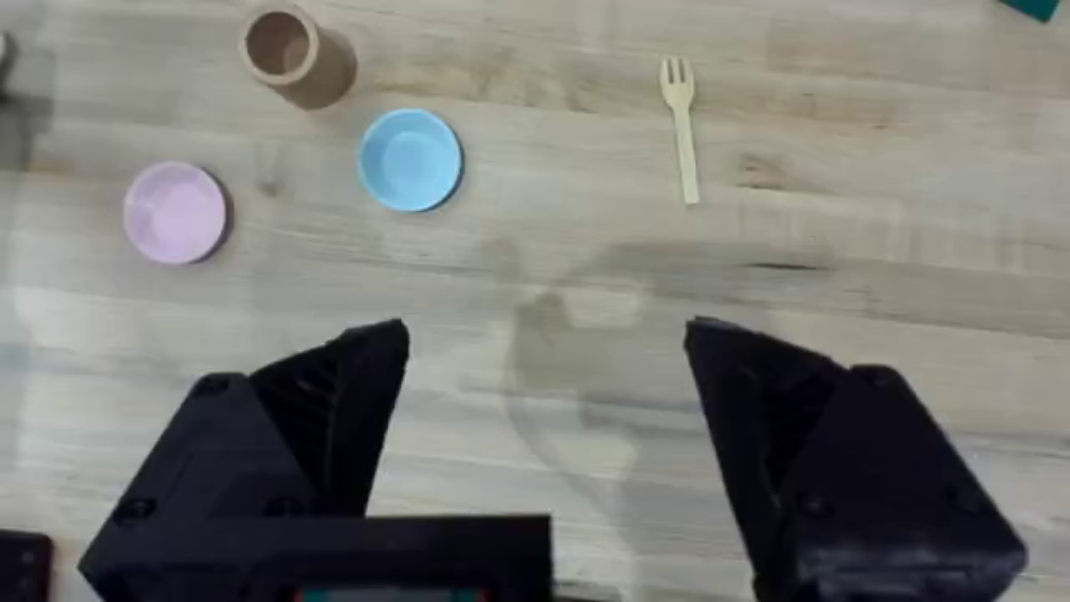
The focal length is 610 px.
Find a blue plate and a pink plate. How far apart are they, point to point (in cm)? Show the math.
Blue plate: pixel (410, 159), depth ≈ 47.7 cm
Pink plate: pixel (176, 206), depth ≈ 47.9 cm
Gap across the image ≈ 18.7 cm
Depth gap = 47.9 − 47.7 = 0.2 cm
Straight-line distance = √(gap across the image² + depth gap²) = √(18.7² + 0.2²) = 18.7 cm
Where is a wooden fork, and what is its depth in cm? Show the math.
Position in the image: (677, 76)
Edges: (677, 57), (680, 177)
Span in the image = √((680 − 677)² + (177 − 57)²) = 120 px
Actual span ≈ 9.4 cm
Depth = focal length × actual span / span in the image = 610 × 9.4 / 120 = 47.8 cm
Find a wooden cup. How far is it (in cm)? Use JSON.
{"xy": [298, 57], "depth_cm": 46.3}
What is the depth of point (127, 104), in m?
0.480
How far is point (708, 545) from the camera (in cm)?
48.7
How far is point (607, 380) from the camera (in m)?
0.485
